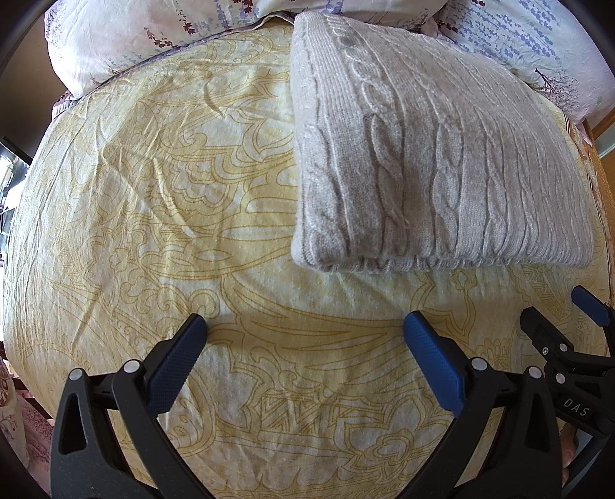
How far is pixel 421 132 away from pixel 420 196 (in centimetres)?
2.6

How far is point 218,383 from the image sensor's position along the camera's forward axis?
102 millimetres

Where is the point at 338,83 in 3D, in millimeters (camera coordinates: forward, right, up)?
(80, 14, 69)

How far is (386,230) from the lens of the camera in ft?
0.274

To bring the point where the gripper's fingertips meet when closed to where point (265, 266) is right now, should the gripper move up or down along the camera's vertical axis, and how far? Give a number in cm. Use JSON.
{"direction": "up", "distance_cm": 2.7}

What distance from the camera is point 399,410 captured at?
0.332ft

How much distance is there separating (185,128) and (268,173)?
8.0 cm

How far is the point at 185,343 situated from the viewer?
8.5cm

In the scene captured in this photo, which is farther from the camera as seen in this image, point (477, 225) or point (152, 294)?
point (152, 294)

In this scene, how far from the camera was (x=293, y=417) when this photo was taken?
0.327 feet

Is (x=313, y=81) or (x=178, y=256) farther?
(x=178, y=256)

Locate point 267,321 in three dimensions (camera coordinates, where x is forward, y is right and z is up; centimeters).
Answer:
(11.1, -1.8, -3.4)

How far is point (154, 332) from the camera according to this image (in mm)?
107

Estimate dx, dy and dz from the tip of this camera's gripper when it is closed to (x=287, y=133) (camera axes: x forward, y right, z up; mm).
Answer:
(6, -11, 109)

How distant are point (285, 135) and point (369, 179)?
0.083m

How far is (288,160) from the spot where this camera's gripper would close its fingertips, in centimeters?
8.9

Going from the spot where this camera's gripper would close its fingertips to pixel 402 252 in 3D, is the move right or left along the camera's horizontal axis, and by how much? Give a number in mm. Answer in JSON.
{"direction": "right", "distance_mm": 40}

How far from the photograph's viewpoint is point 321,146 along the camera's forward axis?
80 millimetres

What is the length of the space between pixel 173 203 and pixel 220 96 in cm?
9.5

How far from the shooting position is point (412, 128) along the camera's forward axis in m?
0.075

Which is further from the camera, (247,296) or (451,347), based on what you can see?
(247,296)

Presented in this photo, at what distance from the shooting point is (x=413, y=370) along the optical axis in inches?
4.19

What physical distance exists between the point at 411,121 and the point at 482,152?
0.038m

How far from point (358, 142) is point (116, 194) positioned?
0.163 meters

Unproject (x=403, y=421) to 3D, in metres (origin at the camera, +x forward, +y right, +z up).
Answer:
(0.099, 0.056, -0.097)
